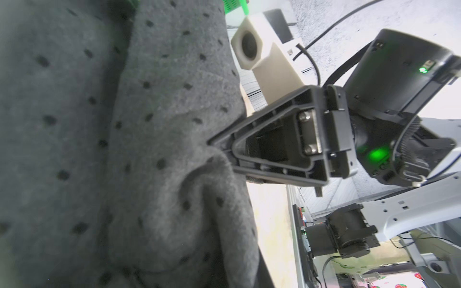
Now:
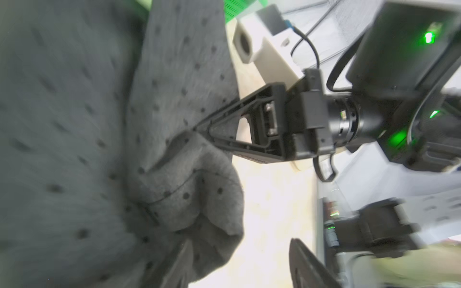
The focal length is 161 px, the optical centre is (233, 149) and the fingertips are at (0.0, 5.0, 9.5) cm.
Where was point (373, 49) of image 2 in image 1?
[371, 73]
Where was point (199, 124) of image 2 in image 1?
[214, 139]
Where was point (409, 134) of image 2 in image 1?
[393, 154]
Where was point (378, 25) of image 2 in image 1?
[377, 50]
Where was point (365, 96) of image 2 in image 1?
[357, 115]
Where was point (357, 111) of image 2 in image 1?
[354, 130]
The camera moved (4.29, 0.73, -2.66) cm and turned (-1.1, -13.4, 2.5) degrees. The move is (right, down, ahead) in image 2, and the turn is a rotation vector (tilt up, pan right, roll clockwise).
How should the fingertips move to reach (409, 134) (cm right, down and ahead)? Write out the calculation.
Same point in image 1: (393, 154)
Lens distortion: small
Without the rotation = (393, 154) rotated by (1.1, 13.4, -2.5) degrees = (493, 142)
Parallax in x = 493 − 409 = 84 px
Pixels from centre = 493 − 233 = 260 px
Depth = (focal length × move right − pixels from centre × move ahead) / parallax = (161 × 4.29 − 260 × (-2.66)) / 84 = (690.69 − (-691.6)) / 84 = 1382.29 / 84 = 16.5 cm
Right of the camera = (x − centre x) × depth / focal length = (409 − 233) × 16.5 / 161 = 18.0 cm
Down from the camera = (y − centre y) × depth / focal length = (134 − 149) × 16.5 / 161 = -1.5 cm
From the fingertips = (right, down, depth) − fingertips = (18.0, -1.5, 16.5) − (0.0, 5.0, 9.5) = (18.0, -6.5, 7.0) cm
If I closed now, would that point be between the fingertips? no
